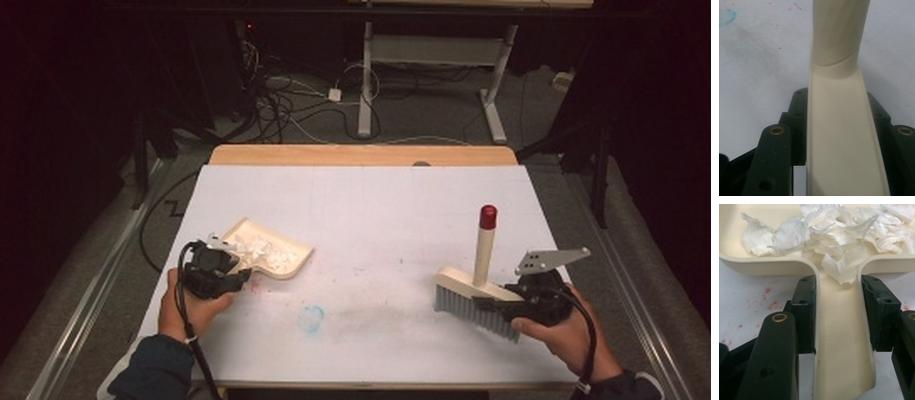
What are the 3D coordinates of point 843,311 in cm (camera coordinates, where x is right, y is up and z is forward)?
(1.5, -0.5, 9.9)

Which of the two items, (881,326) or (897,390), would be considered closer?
(881,326)

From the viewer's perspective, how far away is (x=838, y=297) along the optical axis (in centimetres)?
10.3

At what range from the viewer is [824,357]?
88 mm

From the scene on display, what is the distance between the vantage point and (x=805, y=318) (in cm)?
7.7

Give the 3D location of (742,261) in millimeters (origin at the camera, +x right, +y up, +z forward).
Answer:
(-41, 22, 99)

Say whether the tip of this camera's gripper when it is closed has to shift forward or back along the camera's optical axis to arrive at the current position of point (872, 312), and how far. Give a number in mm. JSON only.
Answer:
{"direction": "back", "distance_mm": 26}

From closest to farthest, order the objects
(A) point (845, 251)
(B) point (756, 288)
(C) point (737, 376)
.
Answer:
(C) point (737, 376), (A) point (845, 251), (B) point (756, 288)

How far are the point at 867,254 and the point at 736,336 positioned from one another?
115mm

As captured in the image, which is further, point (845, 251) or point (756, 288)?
point (756, 288)

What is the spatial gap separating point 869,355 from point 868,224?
8.6 cm

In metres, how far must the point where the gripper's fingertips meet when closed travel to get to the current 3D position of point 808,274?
0.021

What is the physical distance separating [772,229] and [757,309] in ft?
0.203

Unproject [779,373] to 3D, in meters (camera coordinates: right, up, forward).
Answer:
(-0.010, -0.020, 0.050)

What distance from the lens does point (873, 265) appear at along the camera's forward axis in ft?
0.327

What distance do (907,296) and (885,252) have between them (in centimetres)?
4.4

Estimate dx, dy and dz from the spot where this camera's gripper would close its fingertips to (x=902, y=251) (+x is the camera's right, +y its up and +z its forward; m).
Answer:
(0.045, 0.030, 0.008)

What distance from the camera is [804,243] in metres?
0.119

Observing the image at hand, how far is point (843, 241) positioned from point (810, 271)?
33mm

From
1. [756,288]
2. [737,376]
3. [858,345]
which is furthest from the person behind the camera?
[756,288]

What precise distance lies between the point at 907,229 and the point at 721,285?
152mm

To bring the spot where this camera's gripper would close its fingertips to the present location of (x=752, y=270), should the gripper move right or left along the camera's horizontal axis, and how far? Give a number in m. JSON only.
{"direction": "left", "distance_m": 0.050}

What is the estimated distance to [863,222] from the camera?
0.417ft

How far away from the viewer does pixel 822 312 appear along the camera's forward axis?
10.1 centimetres

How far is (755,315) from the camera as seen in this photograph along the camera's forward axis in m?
0.143

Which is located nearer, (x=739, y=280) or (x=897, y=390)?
(x=897, y=390)

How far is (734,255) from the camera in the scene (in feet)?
0.411
